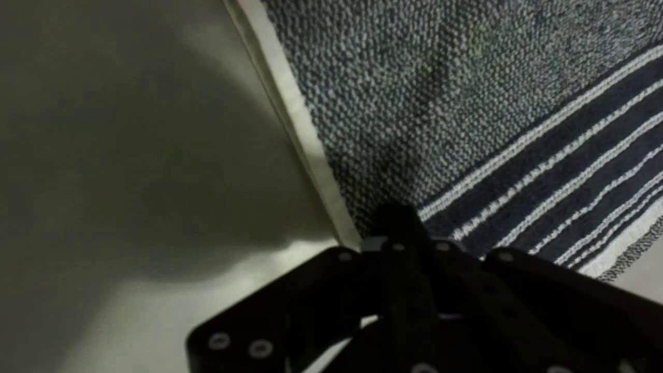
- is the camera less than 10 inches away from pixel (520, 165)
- yes
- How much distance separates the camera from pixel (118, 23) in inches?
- approx. 4.6 inches
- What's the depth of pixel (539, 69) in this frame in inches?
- approx. 7.5 inches
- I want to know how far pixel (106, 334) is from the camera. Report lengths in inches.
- approx. 5.3 inches
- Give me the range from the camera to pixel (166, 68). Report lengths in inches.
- approx. 4.9 inches
